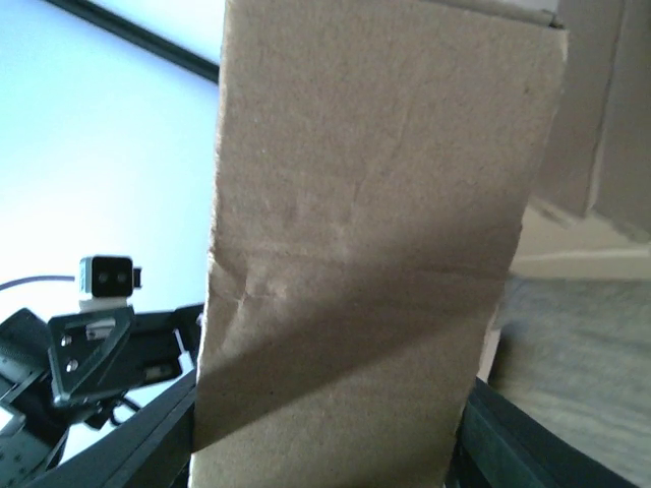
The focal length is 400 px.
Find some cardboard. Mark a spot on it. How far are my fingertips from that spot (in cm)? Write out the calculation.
Where the fingertips would meet: pixel (330, 387), depth ≈ 9.5 cm
Cardboard: pixel (385, 124), depth ≈ 6.3 cm
Ahead = object depth − fingertip depth = 6.3 − 9.5 = -3.2 cm
Right of the fingertips ≈ 0.8 cm
Down from the fingertips ≈ -5.4 cm
Straight-line distance = √(ahead² + right² + down²) = √((-3.2)² + 0.8² + (-5.4)²) = 6.3 cm
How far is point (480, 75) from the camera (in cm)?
6.2
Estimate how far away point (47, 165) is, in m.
0.716
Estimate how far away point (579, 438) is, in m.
0.356
